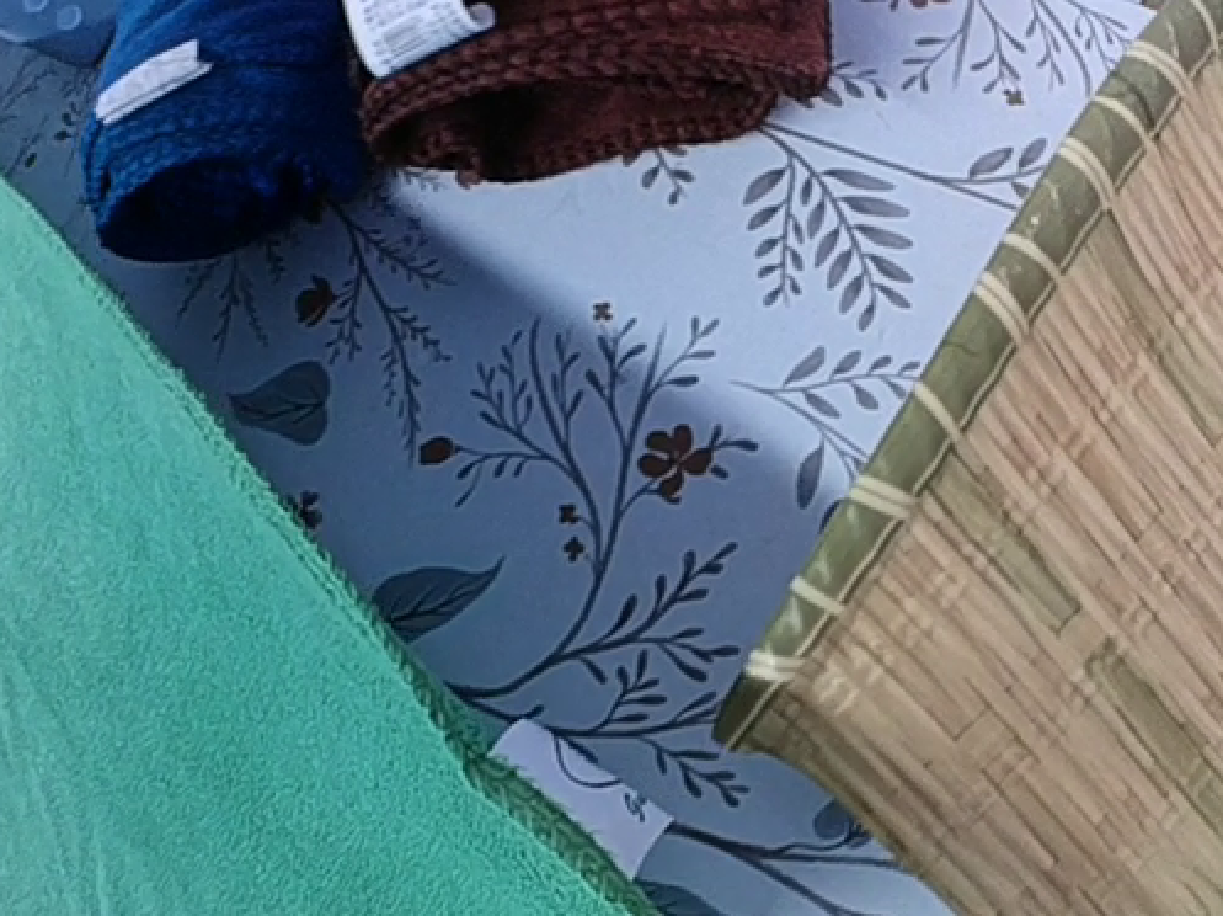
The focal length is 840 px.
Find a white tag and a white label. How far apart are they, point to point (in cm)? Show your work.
White tag: at (599, 801), depth ≈ 15.7 cm
White label: at (161, 75), depth ≈ 12.3 cm
Offset across the image ≈ 16.2 cm
Depth offset = 15.7 - 12.3 = 3.4 cm
Straight-line distance = sqrt(offset across the image^2 + depth offset^2) = sqrt(16.2^2 + 3.4^2) = 16.6 cm
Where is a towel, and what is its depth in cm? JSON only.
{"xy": [658, 48], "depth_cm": 11.7}
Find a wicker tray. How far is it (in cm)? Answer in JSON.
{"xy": [1106, 646], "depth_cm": 11.4}
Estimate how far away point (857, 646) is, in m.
0.12
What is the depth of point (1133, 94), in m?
0.10
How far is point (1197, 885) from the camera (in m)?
0.11
